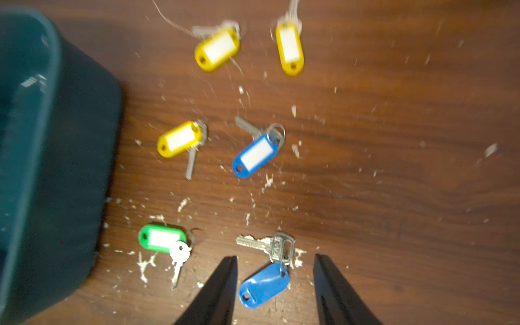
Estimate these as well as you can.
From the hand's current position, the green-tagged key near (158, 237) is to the left.
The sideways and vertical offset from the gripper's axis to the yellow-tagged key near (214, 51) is 0.06 metres to the left and 0.10 metres up.
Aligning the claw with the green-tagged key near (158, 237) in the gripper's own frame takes 0.11 metres to the left and 0.05 metres down.
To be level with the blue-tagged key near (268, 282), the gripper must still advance 0.04 metres.
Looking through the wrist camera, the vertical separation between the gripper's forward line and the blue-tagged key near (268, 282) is 0.07 metres down.
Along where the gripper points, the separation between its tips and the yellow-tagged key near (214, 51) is 0.15 metres.
